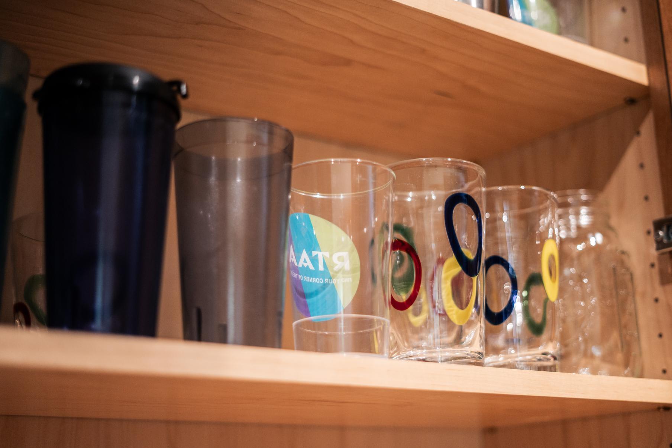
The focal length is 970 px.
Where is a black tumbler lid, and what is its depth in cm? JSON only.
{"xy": [111, 83], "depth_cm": 60.4}
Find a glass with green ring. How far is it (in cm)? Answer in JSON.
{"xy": [521, 279], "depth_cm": 82.7}
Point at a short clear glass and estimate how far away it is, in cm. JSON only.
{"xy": [438, 261], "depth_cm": 75.5}
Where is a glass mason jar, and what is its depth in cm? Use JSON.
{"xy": [594, 290], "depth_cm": 92.5}
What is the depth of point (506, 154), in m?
1.09
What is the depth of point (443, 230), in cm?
76.1
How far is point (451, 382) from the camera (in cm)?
68.1
